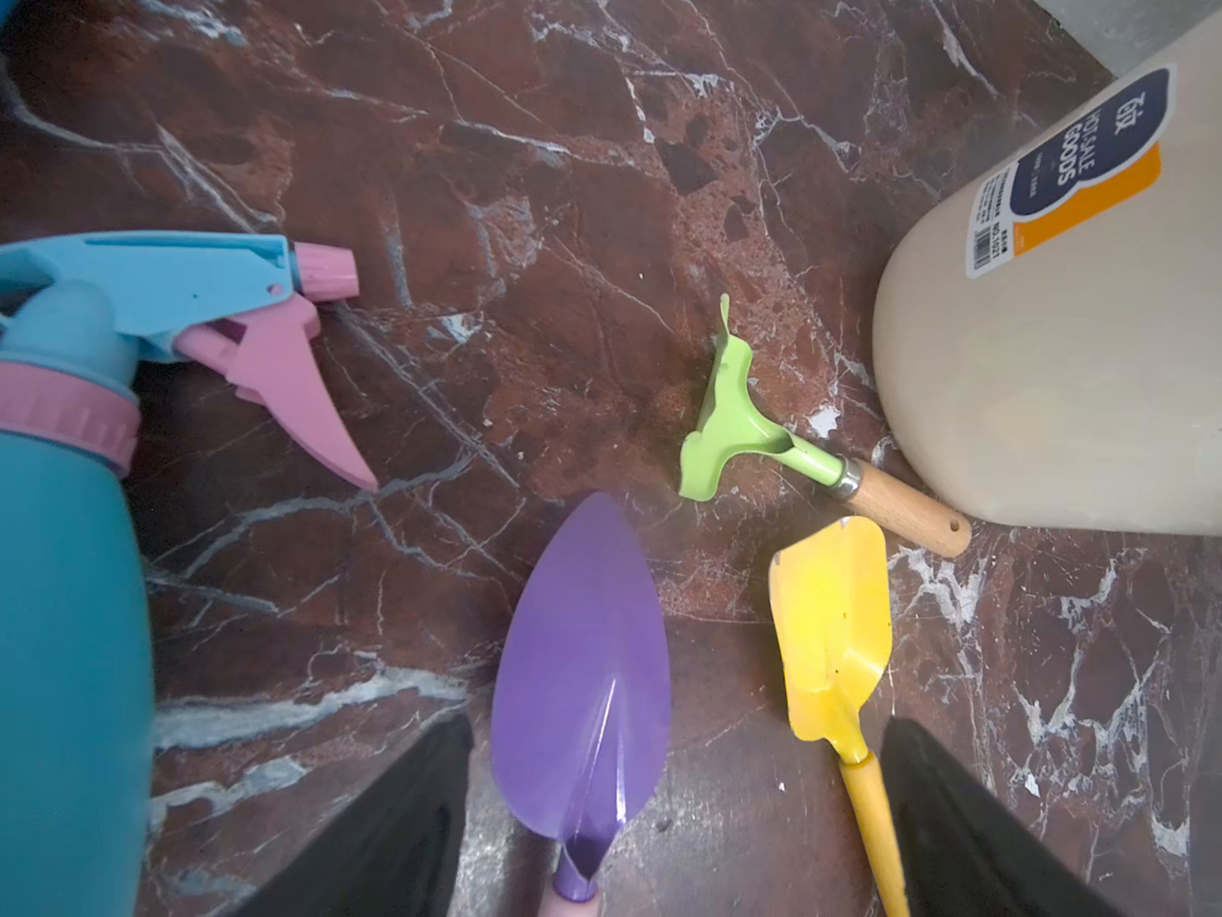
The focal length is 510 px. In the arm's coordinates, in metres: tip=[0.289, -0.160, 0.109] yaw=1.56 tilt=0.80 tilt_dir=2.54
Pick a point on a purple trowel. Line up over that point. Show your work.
Purple trowel: pixel (577, 674)
Going straight down, the gripper lands at: (554, 667)
Offset right in the picture ≈ 0.008 m
Offset up in the picture ≈ -0.003 m
Picture right, in the arm's axes = (cos(yaw), sin(yaw)) = (cos(1.56), sin(1.56)) = (0.011, 1.000)
Picture up, in the arm's axes = (-sin(yaw), cos(yaw)) = (-1.000, 0.011)
Move = offset right × picture right + offset up × picture up = 0.008 × (0.011, 1.000) + (-0.003) × (-1.000, 0.011) = (0.003, 0.008) m
Target = tip + move = (0.289, -0.160) + (0.003, 0.008) = (0.292, -0.152) m
Length of the move = √(0.003² + 0.008²) = 0.009 m
Lined up already (within 0.02 m)? 0.009 < 0.02, so yes
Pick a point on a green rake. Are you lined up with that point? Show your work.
Green rake: pixel (729, 412)
Going straight down, the gripper lands at: (554, 667)
Offset right in the picture ≈ 0.075 m
Offset up in the picture ≈ 0.087 m
Picture right, in the arm's axes = (cos(yaw), sin(yaw)) = (cos(1.56), sin(1.56)) = (0.011, 1.000)
Picture up, in the arm's axes = (-sin(yaw), cos(yaw)) = (-1.000, 0.011)
Move = offset right × picture right + offset up × picture up = 0.075 × (0.011, 1.000) + 0.087 × (-1.000, 0.011) = (-0.086, 0.076) m
Target = tip + move = (0.289, -0.160) + (-0.086, 0.076) = (0.203, -0.084) m
Length of the move = √((-0.086)² + 0.076²) = 0.115 m
Lined up (within 0.02 m)? 0.115 ≥ 0.02, so no
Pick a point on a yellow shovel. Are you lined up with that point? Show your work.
Yellow shovel: pixel (831, 619)
Going straight down, the gripper lands at: (554, 667)
Offset right in the picture ≈ 0.134 m
Offset up in the picture ≈ 0.003 m
Picture right, in the arm's axes = (cos(yaw), sin(yaw)) = (cos(1.56), sin(1.56)) = (0.011, 1.000)
Picture up, in the arm's axes = (-sin(yaw), cos(yaw)) = (-1.000, 0.011)
Move = offset right × picture right + offset up × picture up = 0.134 × (0.011, 1.000) + 0.003 × (-1.000, 0.011) = (-0.002, 0.134) m
Target = tip + move = (0.289, -0.160) + (-0.002, 0.134) = (0.287, -0.026) m
Length of the move = √((-0.002)² + 0.134²) = 0.134 m
Lined up (within 0.02 m)? 0.134 ≥ 0.02, so no
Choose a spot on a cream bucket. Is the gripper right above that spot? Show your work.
Cream bucket: pixel (1133, 373)
Going straight down, the gripper lands at: (554, 667)
Offset right in the picture ≈ 0.164 m
Offset up in the picture ≈ 0.087 m
Picture right, in the arm's axes = (cos(yaw), sin(yaw)) = (cos(1.56), sin(1.56)) = (0.011, 1.000)
Picture up, in the arm's axes = (-sin(yaw), cos(yaw)) = (-1.000, 0.011)
Move = offset right × picture right + offset up × picture up = 0.164 × (0.011, 1.000) + 0.087 × (-1.000, 0.011) = (-0.085, 0.165) m
Target = tip + move = (0.289, -0.160) + (-0.085, 0.165) = (0.204, 0.005) m
Length of the move = √((-0.085)² + 0.165²) = 0.186 m
Lined up (within 0.02 m)? 0.186 ≥ 0.02, so no
